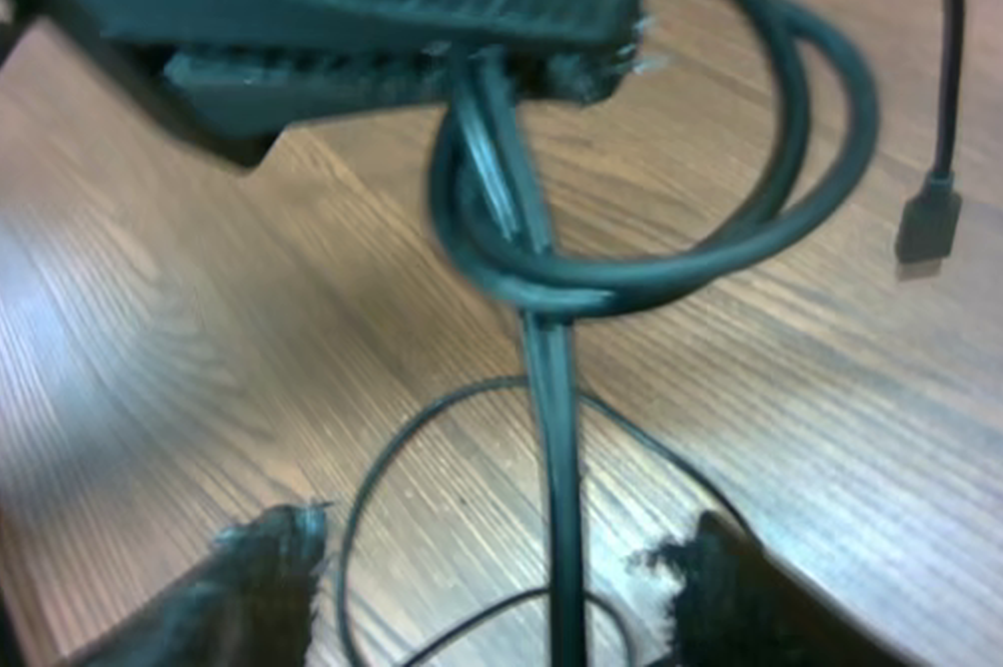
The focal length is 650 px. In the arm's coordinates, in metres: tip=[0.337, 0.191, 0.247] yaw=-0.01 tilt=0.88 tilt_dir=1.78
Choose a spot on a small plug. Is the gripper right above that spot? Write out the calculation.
Small plug: at (930, 216)
Spot straight below the gripper: (641, 583)
Error right in the image ≈ 0.167 m
Error up in the image ≈ 0.182 m
Image right, in the arm's axes = (cos(yaw), sin(yaw)) = (cos(-0.01), sin(-0.01)) = (1.000, -0.010)
Image up, in the arm's axes = (-sin(yaw), cos(yaw)) = (0.010, 1.000)
Move = error right × image right + error up × image up = 0.167 × (1.000, -0.010) + 0.182 × (0.010, 1.000) = (0.169, 0.180) m
New position = tip + move = (0.337, 0.191) + (0.169, 0.180) = (0.506, 0.371) m
Distance to move = √(0.169² + 0.180²) = 0.247 m
Lined up (within 0.02 m)? 0.247 ≥ 0.02, so no
